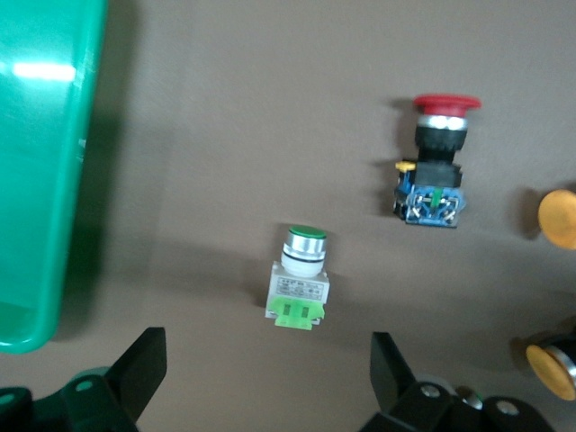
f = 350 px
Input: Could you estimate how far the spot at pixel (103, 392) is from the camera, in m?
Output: ~0.102 m.
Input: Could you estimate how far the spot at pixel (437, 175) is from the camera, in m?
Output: ~0.203 m.
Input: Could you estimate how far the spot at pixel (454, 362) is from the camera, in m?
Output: ~0.264 m.
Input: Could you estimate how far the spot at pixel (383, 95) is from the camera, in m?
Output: ~0.224 m.
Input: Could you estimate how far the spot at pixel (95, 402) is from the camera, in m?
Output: ~0.096 m.
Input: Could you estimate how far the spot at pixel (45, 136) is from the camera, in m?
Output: ~0.223 m.
